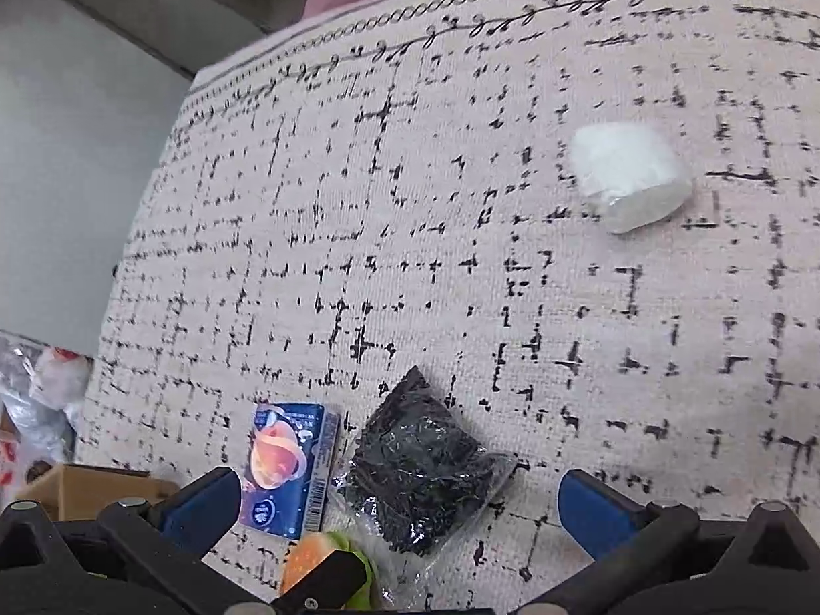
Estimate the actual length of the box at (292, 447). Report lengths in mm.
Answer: 69 millimeters
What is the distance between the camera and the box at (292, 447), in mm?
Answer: 247 millimeters
